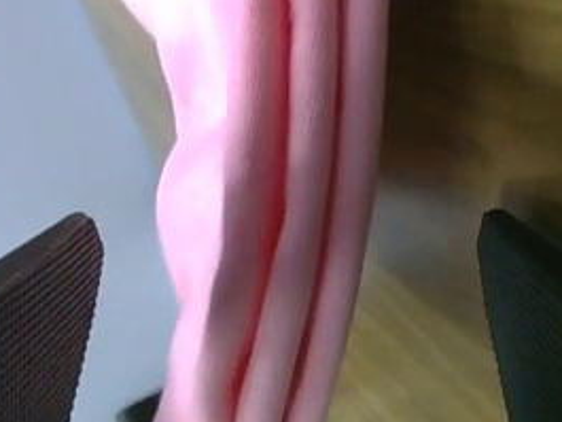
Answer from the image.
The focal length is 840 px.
The spot at (121, 64) and the light salmon-pink soft fabric t-shirt at (270, 11) are five hundred seventy-two millimetres apart.
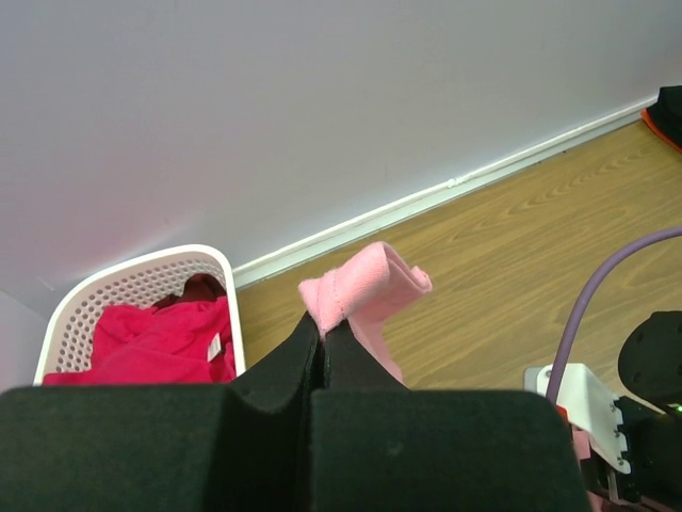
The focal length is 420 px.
The spot at (242, 62) and the white slotted plastic basket at (139, 268) are three hundred millimetres apart.
